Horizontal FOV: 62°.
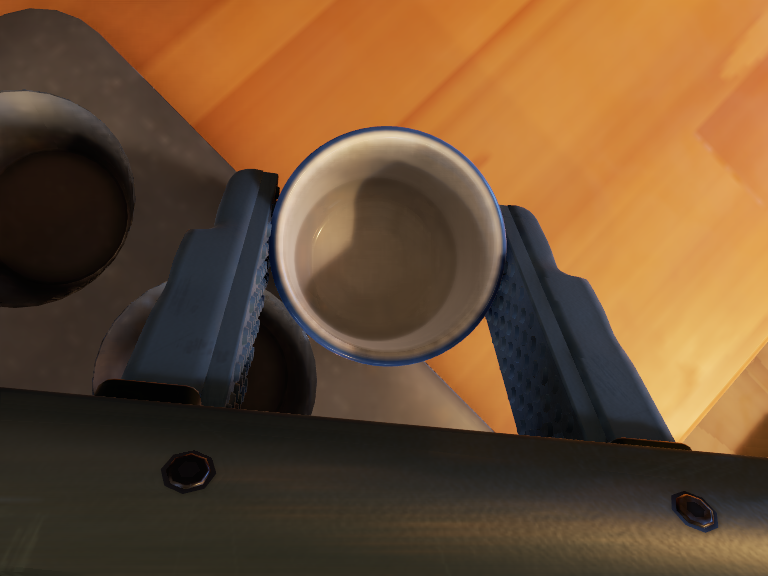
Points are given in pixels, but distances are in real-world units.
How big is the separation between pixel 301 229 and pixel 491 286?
49 mm

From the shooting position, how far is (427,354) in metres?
0.129

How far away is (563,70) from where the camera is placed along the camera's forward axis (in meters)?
0.265

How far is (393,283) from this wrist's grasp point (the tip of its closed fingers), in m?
0.017

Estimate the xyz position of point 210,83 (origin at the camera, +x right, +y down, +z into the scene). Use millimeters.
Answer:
(-67, -79, 244)

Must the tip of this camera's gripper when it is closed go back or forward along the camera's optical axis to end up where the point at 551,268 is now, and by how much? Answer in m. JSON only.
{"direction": "back", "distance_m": 0.025}

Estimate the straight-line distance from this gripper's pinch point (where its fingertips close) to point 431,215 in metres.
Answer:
0.015

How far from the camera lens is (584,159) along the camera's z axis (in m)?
0.263

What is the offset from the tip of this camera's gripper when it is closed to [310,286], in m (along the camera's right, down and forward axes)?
(-0.017, 0.015, 0.003)

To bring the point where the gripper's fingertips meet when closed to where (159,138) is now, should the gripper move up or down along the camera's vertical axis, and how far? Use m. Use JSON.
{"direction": "up", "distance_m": 0.034}

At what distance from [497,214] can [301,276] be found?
50 millimetres

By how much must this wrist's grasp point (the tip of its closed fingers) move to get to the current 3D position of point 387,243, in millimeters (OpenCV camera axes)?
(2, 4, 10)

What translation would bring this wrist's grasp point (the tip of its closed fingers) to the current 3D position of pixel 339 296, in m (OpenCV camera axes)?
(-0.010, 0.017, 0.006)

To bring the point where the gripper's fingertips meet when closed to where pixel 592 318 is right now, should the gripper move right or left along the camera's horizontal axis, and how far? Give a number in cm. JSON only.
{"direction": "right", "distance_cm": 3.8}

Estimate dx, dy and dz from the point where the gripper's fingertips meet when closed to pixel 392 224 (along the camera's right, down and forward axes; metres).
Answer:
(0.003, -0.001, 0.010)

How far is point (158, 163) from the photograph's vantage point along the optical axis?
0.208 meters

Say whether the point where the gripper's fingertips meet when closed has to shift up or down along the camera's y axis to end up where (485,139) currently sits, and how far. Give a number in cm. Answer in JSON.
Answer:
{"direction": "up", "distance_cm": 4.5}

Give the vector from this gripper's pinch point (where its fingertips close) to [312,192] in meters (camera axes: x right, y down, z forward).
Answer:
(-0.015, -0.006, -0.010)

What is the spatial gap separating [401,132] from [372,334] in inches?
1.96

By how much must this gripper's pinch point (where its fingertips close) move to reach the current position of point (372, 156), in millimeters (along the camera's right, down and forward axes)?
(-2, -14, -11)
